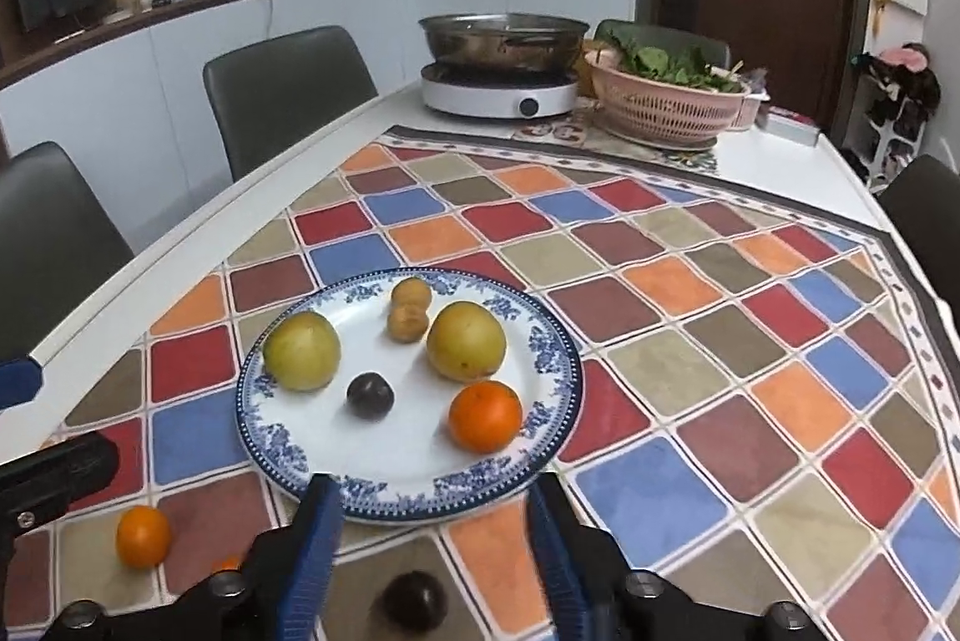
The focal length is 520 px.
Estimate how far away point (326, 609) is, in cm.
22.1
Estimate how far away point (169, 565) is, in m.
0.24
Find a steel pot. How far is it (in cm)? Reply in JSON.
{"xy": [474, 42], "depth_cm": 63.4}
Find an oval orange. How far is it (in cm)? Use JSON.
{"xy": [483, 412], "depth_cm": 26.7}
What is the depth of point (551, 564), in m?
0.10
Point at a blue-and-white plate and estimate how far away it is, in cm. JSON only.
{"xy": [400, 468], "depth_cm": 27.9}
